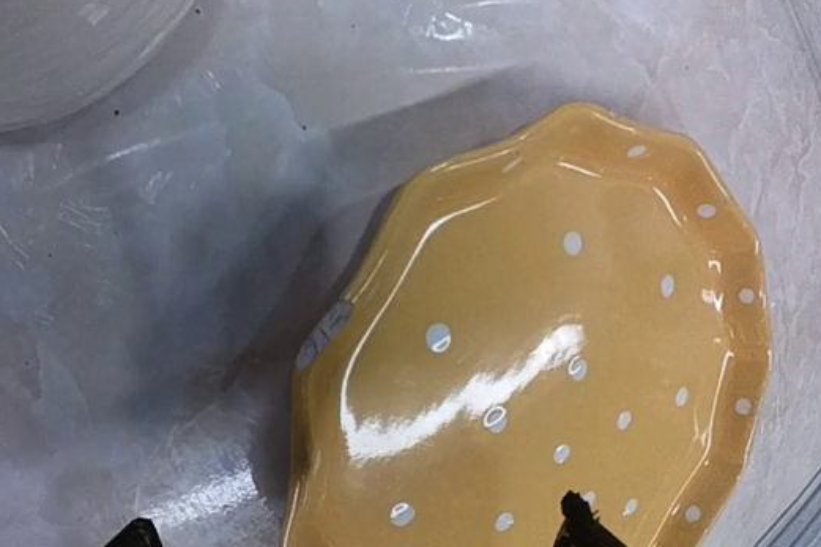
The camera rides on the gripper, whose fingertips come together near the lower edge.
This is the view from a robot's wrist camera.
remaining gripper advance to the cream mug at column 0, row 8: 64 millimeters
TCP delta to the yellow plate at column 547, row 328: right by 56 millimeters, then up by 3 millimeters, then forward by 70 millimeters
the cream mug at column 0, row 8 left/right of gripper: left
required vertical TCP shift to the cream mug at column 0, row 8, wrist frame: up by 98 millimeters
